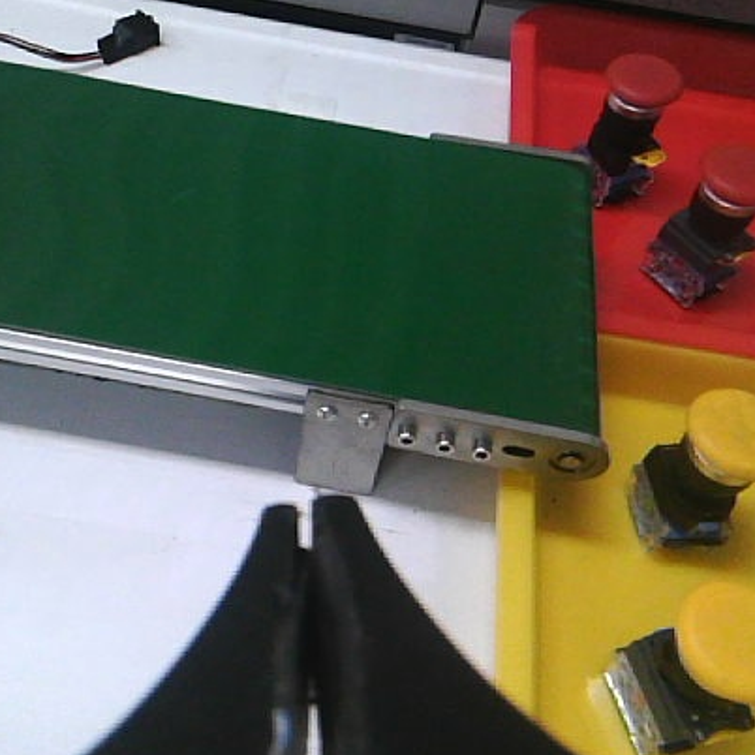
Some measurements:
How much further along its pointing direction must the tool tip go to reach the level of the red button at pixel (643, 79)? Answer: 378 millimeters
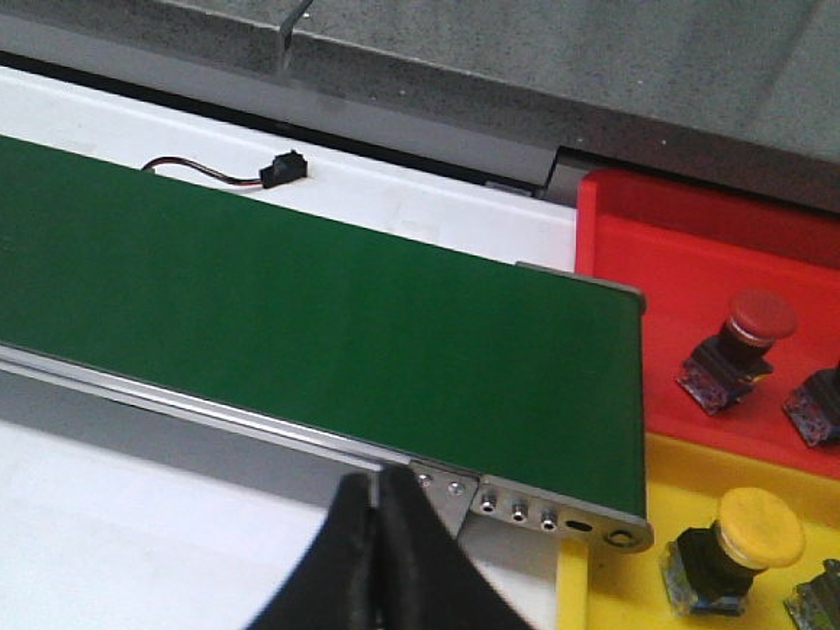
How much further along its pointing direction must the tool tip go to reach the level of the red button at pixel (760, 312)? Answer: 291 millimeters
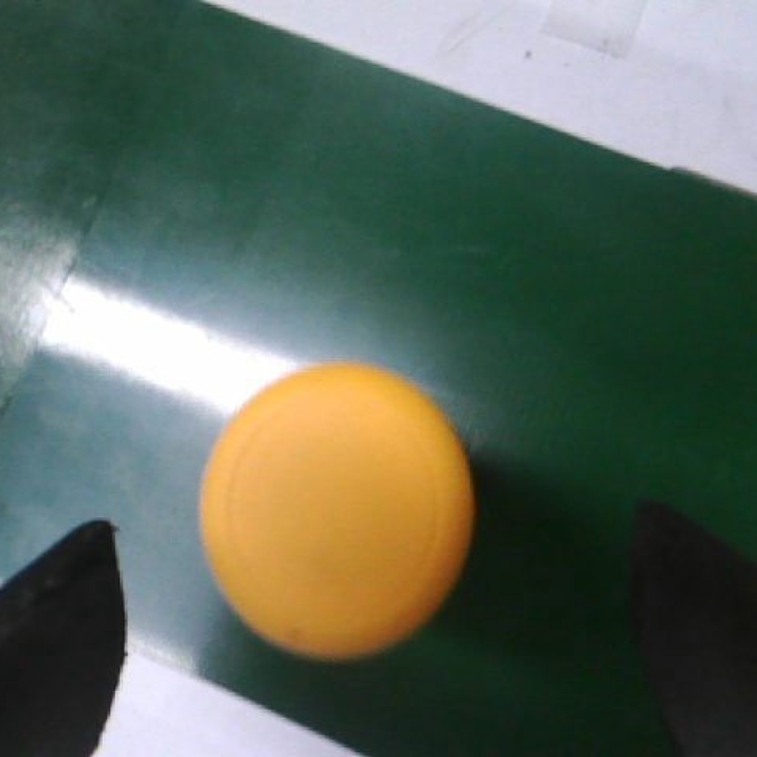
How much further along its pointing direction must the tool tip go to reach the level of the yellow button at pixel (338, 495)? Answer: 6 millimeters
